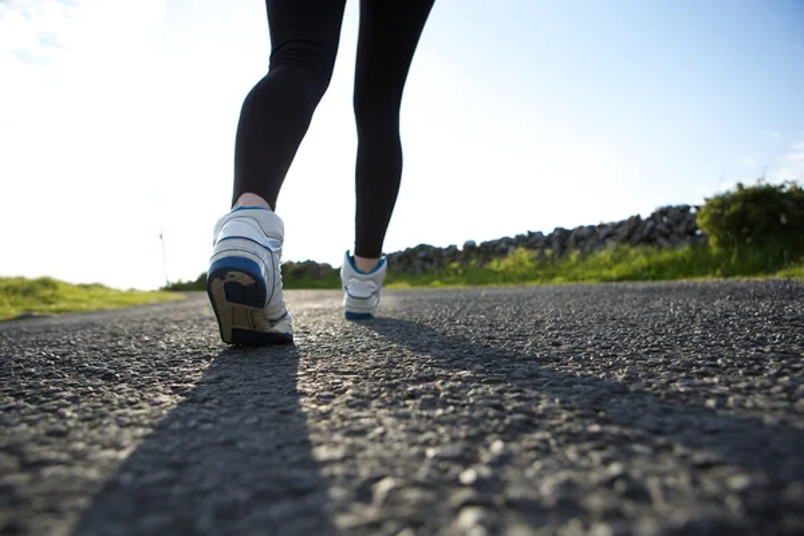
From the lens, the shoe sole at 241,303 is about 1.02 metres away.
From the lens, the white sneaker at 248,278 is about 0.99 metres away.
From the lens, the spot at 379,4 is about 1.28 metres away.
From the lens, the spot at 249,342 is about 1.12 metres away.
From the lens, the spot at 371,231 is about 1.51 metres away.
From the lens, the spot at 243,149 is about 1.06 metres away.
